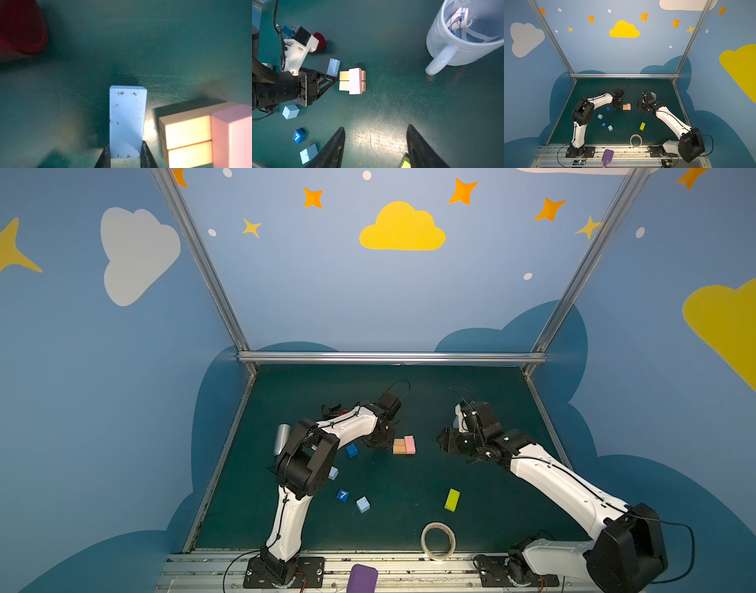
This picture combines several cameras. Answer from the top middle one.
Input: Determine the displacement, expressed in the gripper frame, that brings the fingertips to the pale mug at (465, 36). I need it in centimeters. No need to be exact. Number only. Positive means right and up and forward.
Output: +18, +7, +13
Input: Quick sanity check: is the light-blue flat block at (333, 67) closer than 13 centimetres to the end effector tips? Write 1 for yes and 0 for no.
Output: 0
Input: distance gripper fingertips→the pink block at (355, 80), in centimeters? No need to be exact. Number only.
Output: 15
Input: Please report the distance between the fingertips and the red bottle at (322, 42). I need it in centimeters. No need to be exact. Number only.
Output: 31
